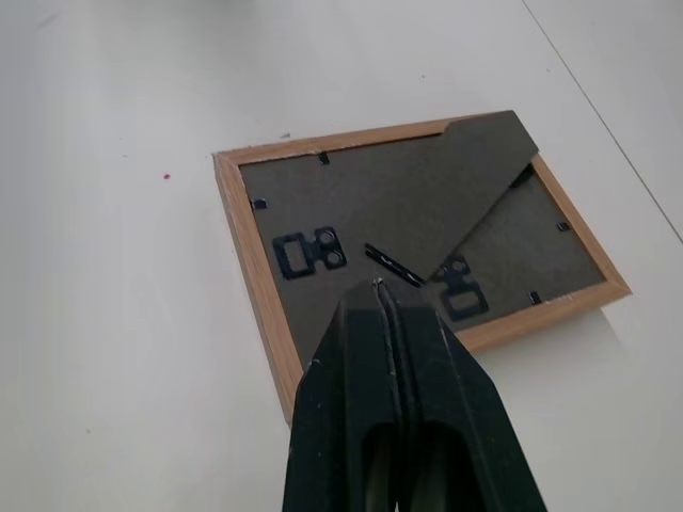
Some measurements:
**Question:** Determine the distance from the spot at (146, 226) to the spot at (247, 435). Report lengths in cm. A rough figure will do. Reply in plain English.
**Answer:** The spot at (146, 226) and the spot at (247, 435) are 10 cm apart.

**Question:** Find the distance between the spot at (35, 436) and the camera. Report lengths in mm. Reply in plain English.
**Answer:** The range from the camera to the spot at (35, 436) is 152 mm.

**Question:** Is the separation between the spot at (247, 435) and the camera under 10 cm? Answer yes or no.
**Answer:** No.

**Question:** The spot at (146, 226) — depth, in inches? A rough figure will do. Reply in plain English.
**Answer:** The spot at (146, 226) sits 8 in from the camera.

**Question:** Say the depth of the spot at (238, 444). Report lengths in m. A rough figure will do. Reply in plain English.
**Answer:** The spot at (238, 444) has a depth from the camera of 0.16 m.

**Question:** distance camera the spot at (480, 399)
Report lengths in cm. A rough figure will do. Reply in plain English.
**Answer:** The distance from the camera to the spot at (480, 399) is 6 cm.

